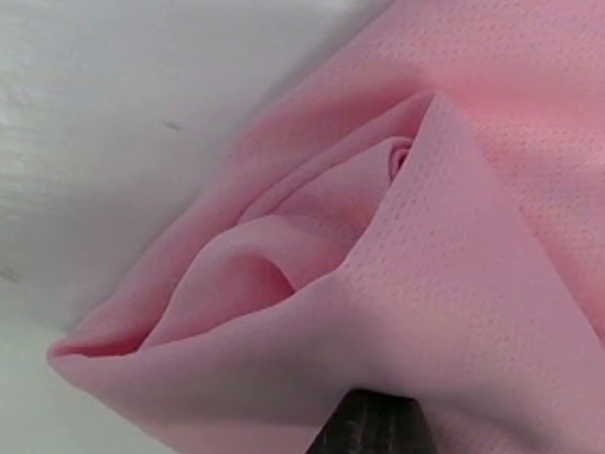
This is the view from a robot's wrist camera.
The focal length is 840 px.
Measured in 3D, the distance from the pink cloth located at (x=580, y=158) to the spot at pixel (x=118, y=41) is 3.3 inches.
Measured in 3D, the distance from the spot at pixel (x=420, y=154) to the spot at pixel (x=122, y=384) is 2.7 inches.
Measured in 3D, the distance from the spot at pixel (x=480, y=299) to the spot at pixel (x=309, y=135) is 1.7 inches.
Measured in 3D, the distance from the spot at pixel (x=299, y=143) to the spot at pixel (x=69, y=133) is 1.5 inches.
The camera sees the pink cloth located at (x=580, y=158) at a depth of 6.1 inches.
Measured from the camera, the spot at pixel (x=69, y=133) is 5.8 inches away.
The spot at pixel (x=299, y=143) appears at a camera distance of 5.9 inches.
